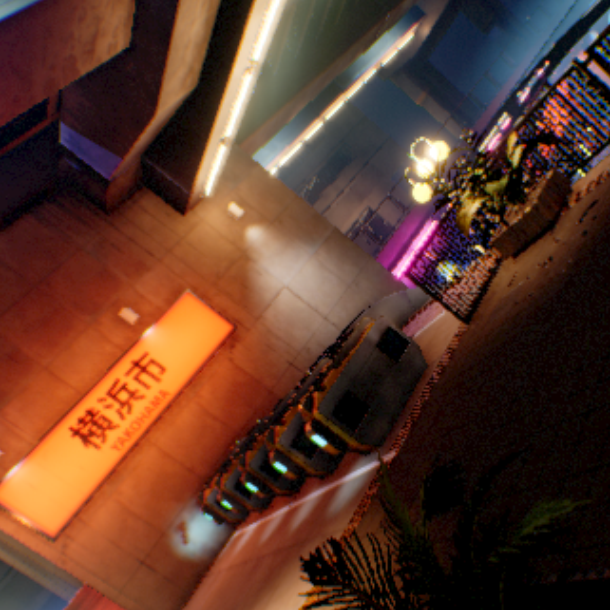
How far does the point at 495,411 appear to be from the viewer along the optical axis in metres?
5.59

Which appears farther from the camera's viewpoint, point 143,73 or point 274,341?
point 274,341

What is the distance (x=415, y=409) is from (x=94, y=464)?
9.06 meters

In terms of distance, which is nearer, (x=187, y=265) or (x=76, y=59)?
(x=76, y=59)

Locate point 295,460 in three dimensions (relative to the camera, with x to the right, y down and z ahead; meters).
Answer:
(-0.11, 2.58, 9.82)

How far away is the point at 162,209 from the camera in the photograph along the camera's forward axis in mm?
18106

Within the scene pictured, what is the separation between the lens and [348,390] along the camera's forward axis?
8.52m

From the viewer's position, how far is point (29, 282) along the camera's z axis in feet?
52.2

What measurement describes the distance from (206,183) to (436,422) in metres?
12.5

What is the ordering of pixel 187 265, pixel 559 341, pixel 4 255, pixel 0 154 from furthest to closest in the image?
pixel 187 265, pixel 4 255, pixel 0 154, pixel 559 341

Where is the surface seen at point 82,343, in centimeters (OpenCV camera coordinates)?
(-527, 104, 1565)

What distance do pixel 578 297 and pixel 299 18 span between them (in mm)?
23751

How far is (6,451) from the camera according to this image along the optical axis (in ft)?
46.0

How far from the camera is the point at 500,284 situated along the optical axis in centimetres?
875

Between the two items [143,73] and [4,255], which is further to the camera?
[4,255]

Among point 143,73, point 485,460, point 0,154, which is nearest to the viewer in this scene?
point 485,460

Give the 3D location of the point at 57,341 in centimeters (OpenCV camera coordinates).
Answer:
(-576, 98, 1548)

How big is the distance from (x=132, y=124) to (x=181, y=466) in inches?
309

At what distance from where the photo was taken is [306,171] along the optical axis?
2141 inches

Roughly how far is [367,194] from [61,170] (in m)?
41.4

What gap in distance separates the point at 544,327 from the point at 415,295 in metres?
8.25

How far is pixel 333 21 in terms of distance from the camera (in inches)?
1179

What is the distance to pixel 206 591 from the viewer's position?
12.4 m
